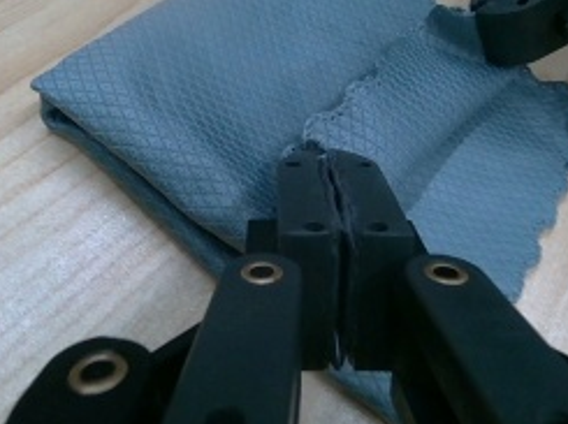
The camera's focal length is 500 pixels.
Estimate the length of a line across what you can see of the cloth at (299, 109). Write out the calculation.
Physical size ~ 11.0 cm
Edge pixels: (156, 5), (523, 273)
Apparent size = sqrt((523 - 156)**2 + (273 - 5)**2) = 454 px
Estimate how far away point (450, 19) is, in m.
0.137
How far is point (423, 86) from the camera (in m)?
0.126
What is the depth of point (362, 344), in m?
0.074
